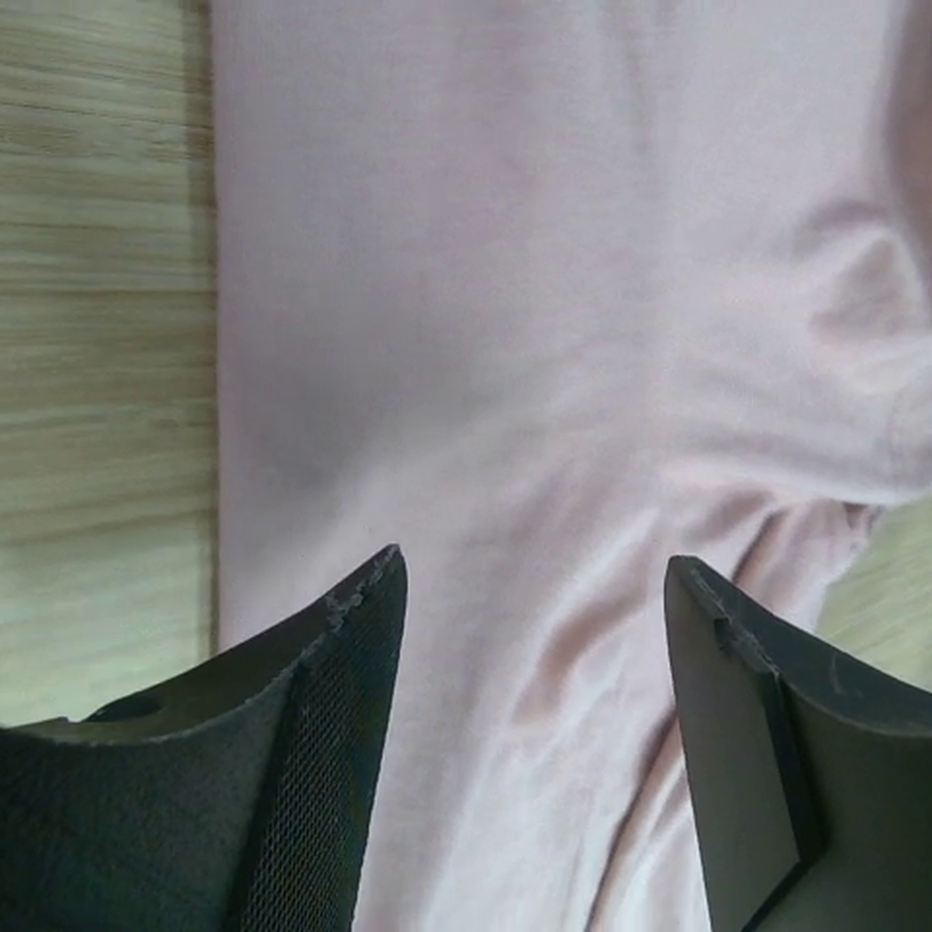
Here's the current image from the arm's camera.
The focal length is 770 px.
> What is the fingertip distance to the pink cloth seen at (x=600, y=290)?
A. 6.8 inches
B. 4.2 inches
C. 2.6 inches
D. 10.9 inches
C
